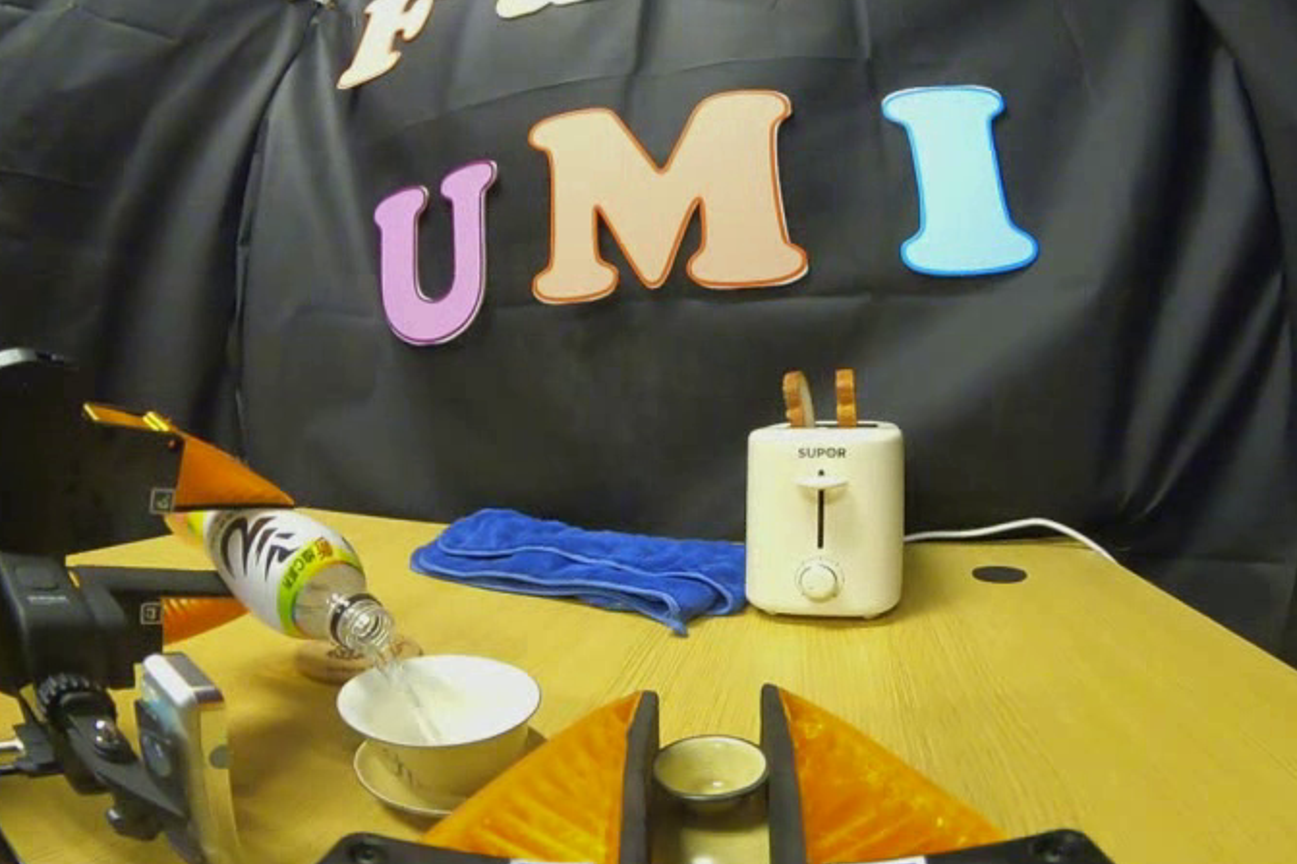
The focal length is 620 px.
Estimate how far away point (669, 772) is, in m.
0.115
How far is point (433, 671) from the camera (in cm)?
25.6
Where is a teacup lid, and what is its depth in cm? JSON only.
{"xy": [710, 776], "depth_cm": 11.3}
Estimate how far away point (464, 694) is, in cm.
24.8
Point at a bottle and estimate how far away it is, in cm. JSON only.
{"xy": [288, 569], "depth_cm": 19.4}
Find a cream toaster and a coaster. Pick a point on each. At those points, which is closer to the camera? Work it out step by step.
Cream toaster: at (824, 520), depth ~ 47.7 cm
Coaster: at (321, 663), depth ~ 33.9 cm
Depths: 33.9 < 47.7
Answer: coaster
